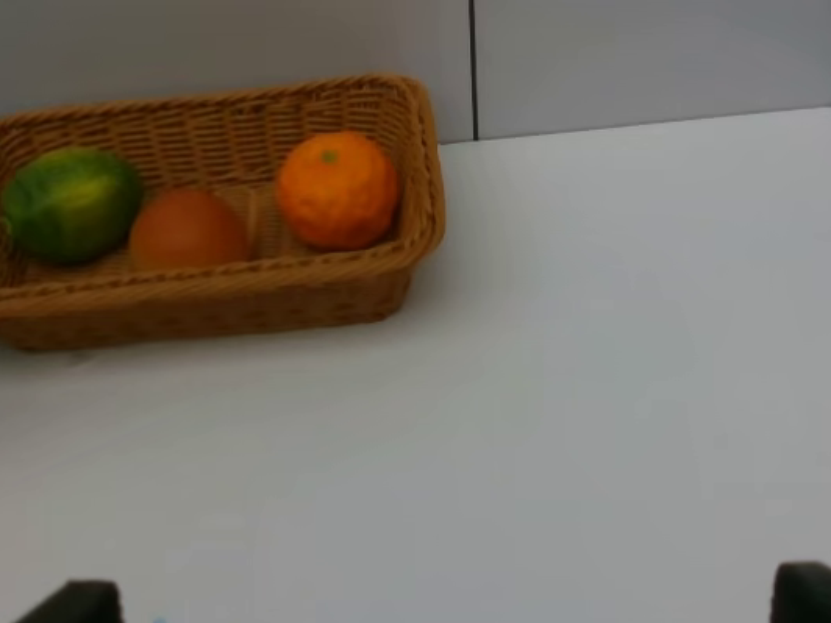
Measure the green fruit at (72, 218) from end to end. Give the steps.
Actual size: about 7.1 cm
Edges: (72, 147), (72, 263)
Size in the image = 263 - 147 = 116 px
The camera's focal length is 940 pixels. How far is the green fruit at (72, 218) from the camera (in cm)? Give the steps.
Depth = focal length * actual size / size in the image = 940 * 7.1 / 116 = 57.5 cm
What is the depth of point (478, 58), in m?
0.659
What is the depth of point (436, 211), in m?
0.532
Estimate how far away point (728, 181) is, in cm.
64.8
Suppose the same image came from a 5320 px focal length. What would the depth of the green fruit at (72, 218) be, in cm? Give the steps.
Depth = focal length * actual size / size in the image = 5320 * 7.1 / 116 = 325.6 cm
